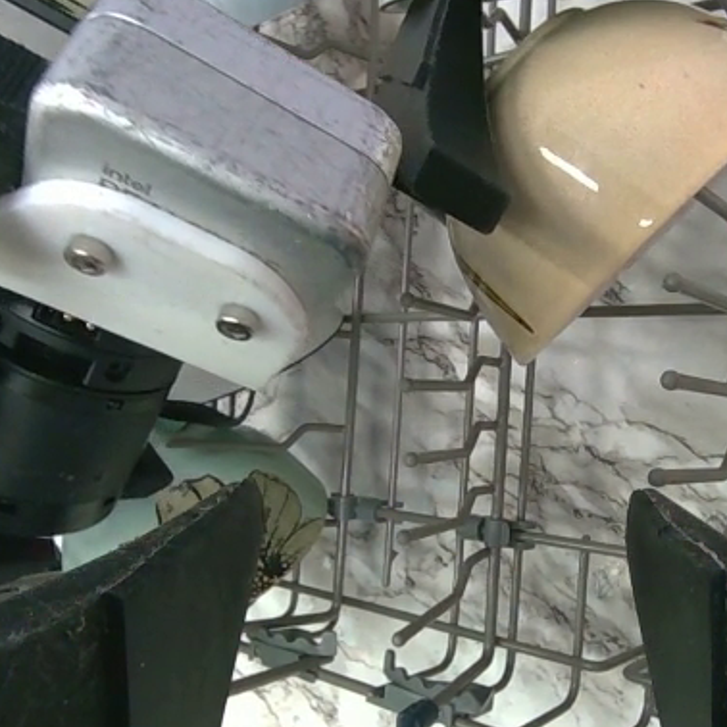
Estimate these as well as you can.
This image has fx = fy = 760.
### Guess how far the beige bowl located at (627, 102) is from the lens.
Approx. 17.9cm.

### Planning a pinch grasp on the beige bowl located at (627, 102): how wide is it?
Approx. 9.2cm.

